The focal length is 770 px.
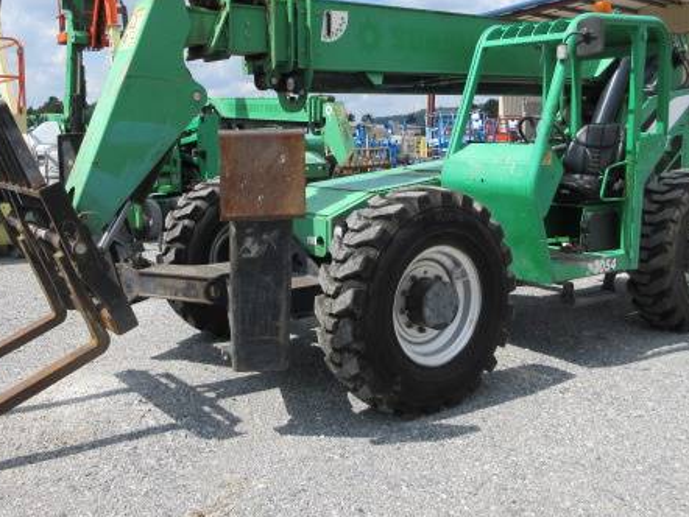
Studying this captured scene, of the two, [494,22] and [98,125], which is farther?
[494,22]

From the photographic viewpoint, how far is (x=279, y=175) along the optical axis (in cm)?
393

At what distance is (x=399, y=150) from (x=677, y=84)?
18.5 m

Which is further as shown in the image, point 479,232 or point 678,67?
point 678,67

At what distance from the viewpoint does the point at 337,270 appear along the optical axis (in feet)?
13.9

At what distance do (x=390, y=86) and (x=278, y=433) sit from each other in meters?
3.16

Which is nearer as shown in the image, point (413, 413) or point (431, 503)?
point (431, 503)

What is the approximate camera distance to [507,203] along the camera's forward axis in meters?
5.27

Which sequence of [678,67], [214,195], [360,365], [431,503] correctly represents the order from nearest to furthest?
[431,503]
[360,365]
[214,195]
[678,67]

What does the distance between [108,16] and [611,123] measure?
5.13 meters

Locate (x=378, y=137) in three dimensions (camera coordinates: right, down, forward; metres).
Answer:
(1.02, -3.68, 23.27)

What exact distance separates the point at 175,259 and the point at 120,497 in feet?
6.92

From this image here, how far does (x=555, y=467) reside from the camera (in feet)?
12.8

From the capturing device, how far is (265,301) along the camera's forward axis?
13.3 ft

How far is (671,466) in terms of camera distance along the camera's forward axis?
394 centimetres

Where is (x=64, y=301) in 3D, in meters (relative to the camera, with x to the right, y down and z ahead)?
(-1.71, 0.26, 4.60)

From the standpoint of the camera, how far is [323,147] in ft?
36.9

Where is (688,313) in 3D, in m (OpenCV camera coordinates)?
(2.68, 0.43, 6.17)

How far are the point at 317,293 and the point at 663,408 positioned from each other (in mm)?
2147

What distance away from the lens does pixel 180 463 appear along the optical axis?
3.96m

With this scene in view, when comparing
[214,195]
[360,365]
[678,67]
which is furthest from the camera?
[678,67]

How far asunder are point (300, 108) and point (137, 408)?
2.42m

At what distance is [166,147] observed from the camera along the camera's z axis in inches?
183
